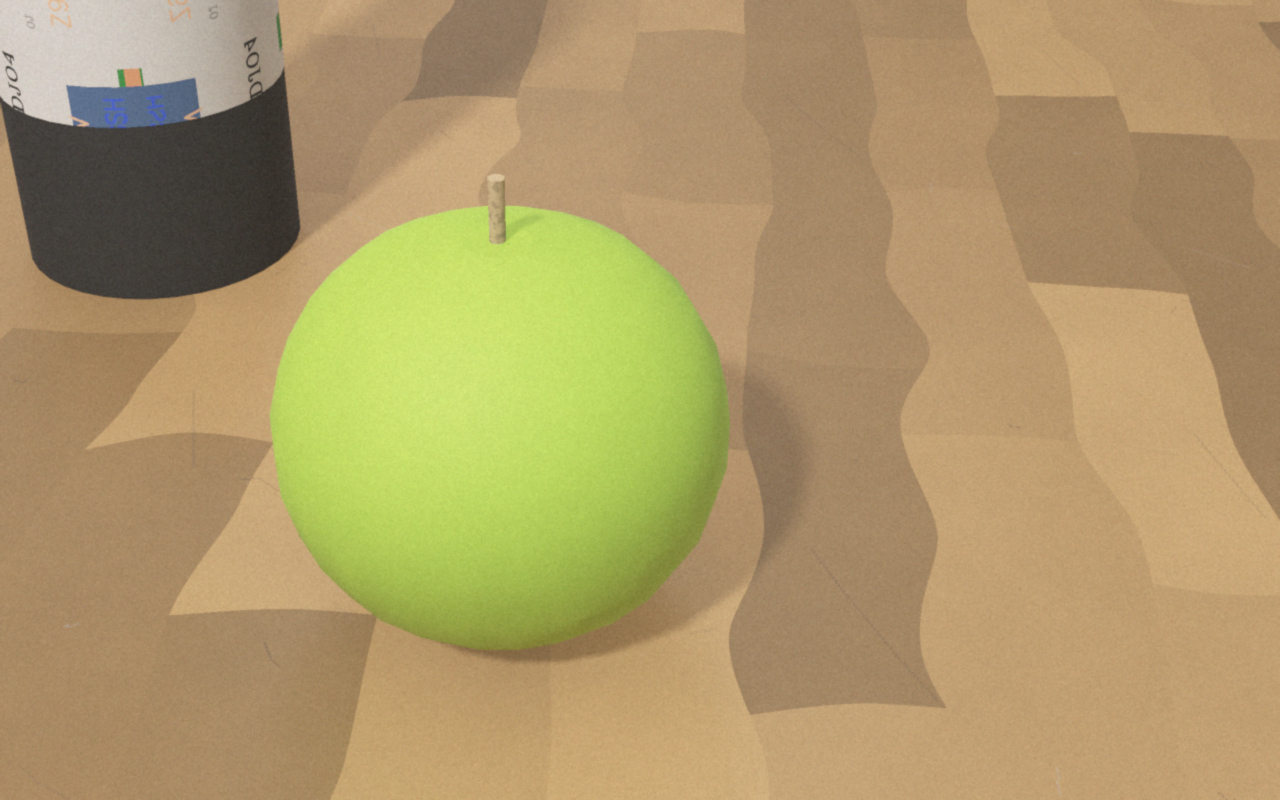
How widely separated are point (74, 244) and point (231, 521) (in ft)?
0.303

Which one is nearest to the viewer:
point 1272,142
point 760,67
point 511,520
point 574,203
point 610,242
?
point 511,520

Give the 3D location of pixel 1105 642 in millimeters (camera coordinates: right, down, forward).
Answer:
(76, 40, 275)

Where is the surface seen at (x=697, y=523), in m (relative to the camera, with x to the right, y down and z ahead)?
(0.009, 0.019, 0.254)

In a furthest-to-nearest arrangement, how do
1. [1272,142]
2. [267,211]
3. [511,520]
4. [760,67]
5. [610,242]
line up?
[760,67] → [1272,142] → [267,211] → [610,242] → [511,520]

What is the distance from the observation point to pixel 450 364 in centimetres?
23.1

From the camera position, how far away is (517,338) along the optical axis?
23.3 centimetres

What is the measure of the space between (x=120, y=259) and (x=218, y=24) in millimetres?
55

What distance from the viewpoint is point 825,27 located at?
499 millimetres

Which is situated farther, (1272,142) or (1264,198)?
(1272,142)

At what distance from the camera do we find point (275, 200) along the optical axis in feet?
1.205

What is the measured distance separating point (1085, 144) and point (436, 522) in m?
0.262

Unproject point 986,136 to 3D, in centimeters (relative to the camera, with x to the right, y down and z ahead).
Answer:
(9.0, -6.9, 43.7)

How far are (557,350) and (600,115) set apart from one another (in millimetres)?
221

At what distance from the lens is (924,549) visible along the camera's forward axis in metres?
0.294

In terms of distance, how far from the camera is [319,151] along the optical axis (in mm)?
421

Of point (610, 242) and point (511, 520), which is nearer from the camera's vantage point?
point (511, 520)

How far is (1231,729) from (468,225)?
0.461ft

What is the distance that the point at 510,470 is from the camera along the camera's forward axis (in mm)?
230

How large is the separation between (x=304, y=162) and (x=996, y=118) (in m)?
0.182

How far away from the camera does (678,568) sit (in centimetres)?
28.8

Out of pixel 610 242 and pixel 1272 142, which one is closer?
pixel 610 242

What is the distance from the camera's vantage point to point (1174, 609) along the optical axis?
11.11 inches
